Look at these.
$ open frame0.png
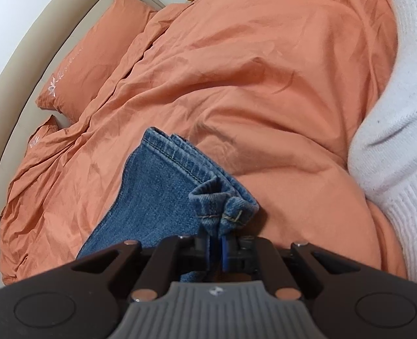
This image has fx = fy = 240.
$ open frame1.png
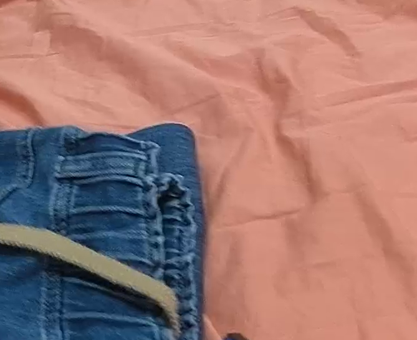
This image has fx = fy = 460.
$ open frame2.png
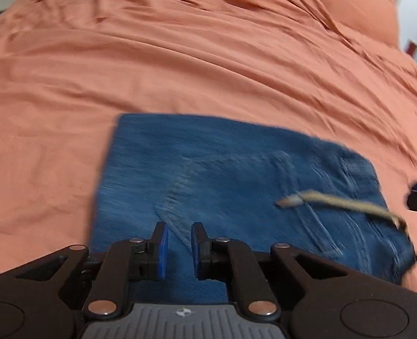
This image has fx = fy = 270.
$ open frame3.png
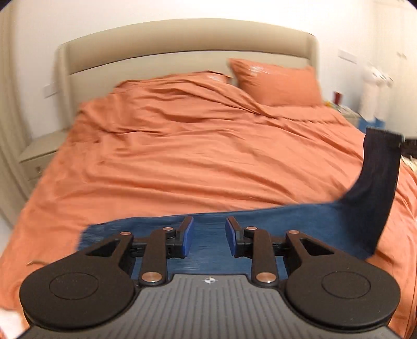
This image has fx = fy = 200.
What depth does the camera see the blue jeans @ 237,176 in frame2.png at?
25.8 centimeters.

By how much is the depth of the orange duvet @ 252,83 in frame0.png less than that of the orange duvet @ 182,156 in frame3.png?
47.3 centimeters.

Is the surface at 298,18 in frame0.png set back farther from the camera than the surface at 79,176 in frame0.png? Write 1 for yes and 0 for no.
0

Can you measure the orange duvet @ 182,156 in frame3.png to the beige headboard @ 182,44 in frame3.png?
86.7 centimeters.

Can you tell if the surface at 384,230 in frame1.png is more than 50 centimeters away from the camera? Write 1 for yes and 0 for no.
0

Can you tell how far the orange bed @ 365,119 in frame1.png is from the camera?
32.5 centimeters.

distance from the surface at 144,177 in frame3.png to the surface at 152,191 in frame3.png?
7.9 centimeters.

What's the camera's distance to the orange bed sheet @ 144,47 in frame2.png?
39.1 centimeters.

